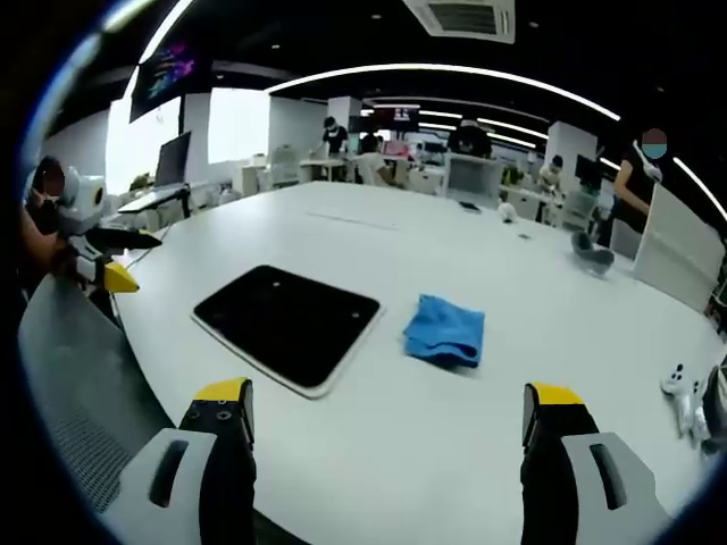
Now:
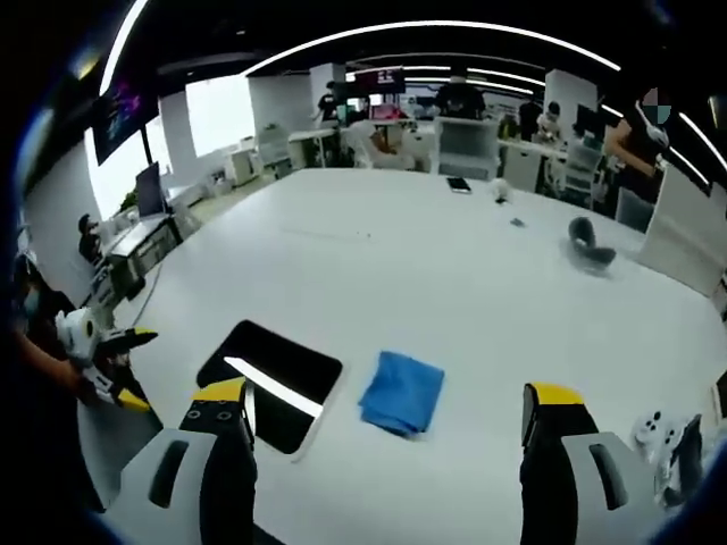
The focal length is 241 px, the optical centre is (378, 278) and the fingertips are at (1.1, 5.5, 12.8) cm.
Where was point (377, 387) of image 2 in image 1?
[420, 322]
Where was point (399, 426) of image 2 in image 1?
[453, 350]
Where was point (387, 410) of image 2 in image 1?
[436, 340]
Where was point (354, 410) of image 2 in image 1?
[394, 345]
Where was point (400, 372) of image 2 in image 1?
[444, 309]
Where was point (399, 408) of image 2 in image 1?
[450, 334]
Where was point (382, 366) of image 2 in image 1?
[423, 304]
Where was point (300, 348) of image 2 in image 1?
[328, 287]
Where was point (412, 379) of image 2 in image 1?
[457, 315]
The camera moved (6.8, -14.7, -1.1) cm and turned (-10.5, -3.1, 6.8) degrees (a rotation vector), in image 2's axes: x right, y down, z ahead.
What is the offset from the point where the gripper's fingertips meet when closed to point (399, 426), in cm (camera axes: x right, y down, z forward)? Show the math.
Match in image 1: (453, 350)
Lens distortion: too large to triangulate
Estimated depth ≈ 23.5 cm
Right of the camera ≈ 2.4 cm
Down from the camera ≈ 16.8 cm
Offset = (right, down, depth) − fingertips = (2.4, 16.8, 23.5) − (1.1, 5.5, 12.8) = (1.3, 11.3, 10.7) cm
Between the fingers? no
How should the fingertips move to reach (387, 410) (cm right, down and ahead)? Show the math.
Match in image 1: (436, 340)
Lens distortion: too large to triangulate
Estimated depth ≈ 25.6 cm
Right of the camera ≈ 1.2 cm
Down from the camera ≈ 15.8 cm
Offset = (right, down, depth) − fingertips = (1.2, 15.8, 25.6) − (1.1, 5.5, 12.8) = (0.1, 10.3, 12.8) cm
Between the fingers? no
